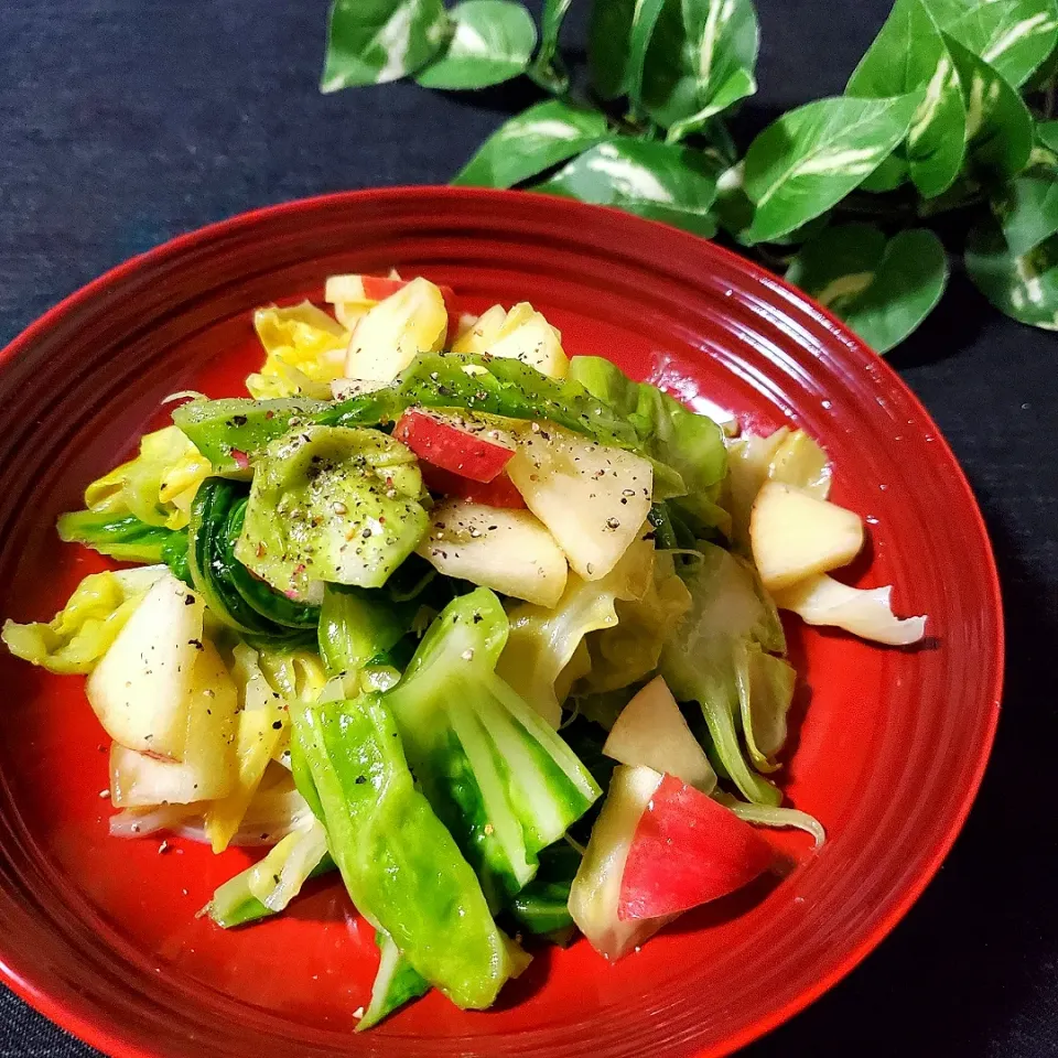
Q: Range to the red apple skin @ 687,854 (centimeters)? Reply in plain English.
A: The depth of the red apple skin @ 687,854 is 27.6 cm.
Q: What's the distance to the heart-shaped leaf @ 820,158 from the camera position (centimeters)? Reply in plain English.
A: Relative to the camera, the heart-shaped leaf @ 820,158 sits at a depth of 36.3 cm.
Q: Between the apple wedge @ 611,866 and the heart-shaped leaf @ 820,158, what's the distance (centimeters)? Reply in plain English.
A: The direct distance between the apple wedge @ 611,866 and the heart-shaped leaf @ 820,158 works out to 18.5 cm.
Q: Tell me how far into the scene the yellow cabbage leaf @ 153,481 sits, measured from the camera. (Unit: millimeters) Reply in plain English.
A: The z-distance from the camera to the yellow cabbage leaf @ 153,481 is 317 mm.
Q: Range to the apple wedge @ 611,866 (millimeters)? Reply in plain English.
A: From the viewpoint of this photo, the apple wedge @ 611,866 is 279 mm away.
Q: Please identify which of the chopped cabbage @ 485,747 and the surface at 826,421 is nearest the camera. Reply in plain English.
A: Between the chopped cabbage @ 485,747 and the surface at 826,421, the one that comes first in depth is the chopped cabbage @ 485,747.
